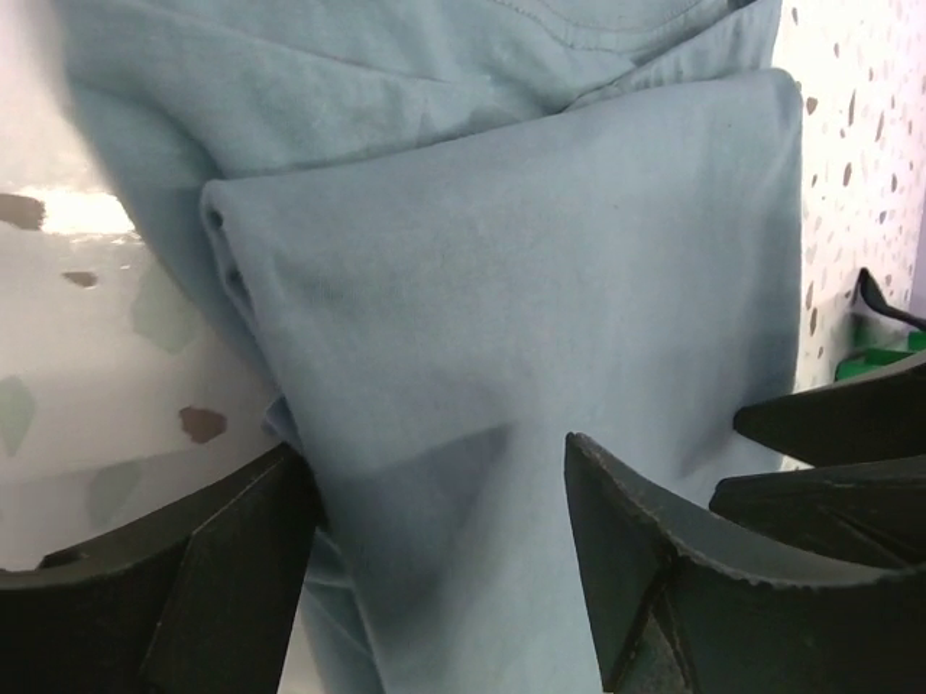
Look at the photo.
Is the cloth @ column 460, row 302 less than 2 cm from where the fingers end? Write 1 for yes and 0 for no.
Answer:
0
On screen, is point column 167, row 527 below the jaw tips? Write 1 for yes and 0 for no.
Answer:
1
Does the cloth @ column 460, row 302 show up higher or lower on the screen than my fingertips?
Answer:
higher
